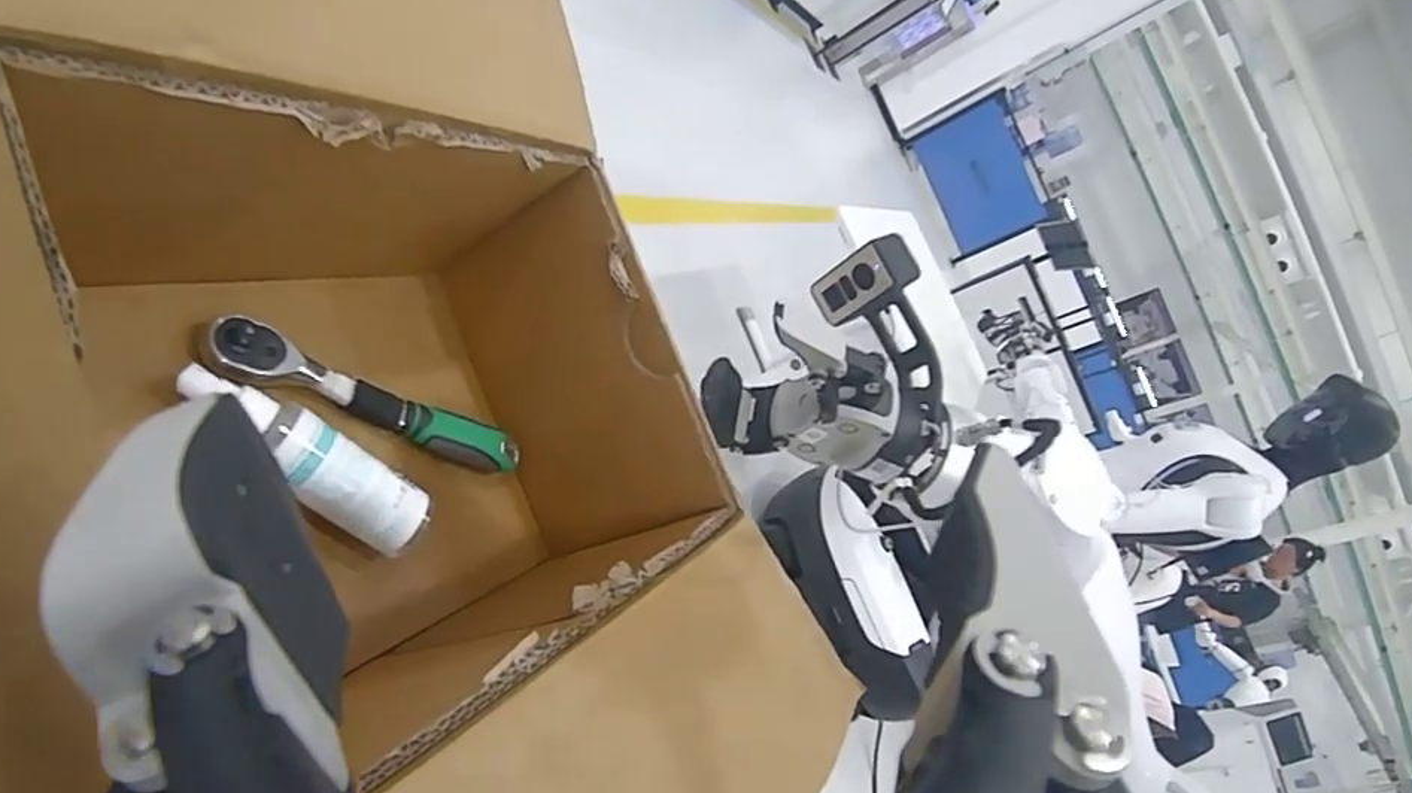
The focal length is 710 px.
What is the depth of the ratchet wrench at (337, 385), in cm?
42.4
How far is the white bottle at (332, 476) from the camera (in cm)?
34.8
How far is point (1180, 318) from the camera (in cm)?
578.3
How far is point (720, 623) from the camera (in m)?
0.34
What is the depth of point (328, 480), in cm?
34.9
